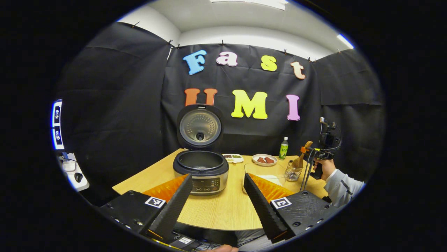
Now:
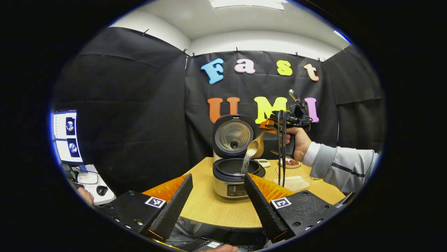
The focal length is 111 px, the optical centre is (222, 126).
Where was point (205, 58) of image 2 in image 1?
[188, 49]
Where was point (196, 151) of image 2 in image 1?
[170, 142]
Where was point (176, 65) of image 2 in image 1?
[159, 55]
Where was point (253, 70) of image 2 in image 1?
[235, 63]
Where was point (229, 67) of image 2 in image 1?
[212, 59]
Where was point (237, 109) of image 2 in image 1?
[214, 101]
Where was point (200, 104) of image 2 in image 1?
[177, 94]
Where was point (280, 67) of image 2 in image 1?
[264, 62]
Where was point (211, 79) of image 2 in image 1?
[191, 70]
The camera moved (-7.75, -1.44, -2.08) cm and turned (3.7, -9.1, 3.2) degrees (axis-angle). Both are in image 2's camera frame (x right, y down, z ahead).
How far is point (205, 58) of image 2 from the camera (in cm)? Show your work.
Match in image 1: (188, 49)
Lens distortion: too large to triangulate
Depth ≈ 112.3 cm
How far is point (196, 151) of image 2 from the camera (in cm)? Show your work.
Match in image 1: (170, 142)
Lens distortion: too large to triangulate
Depth ≈ 107.5 cm
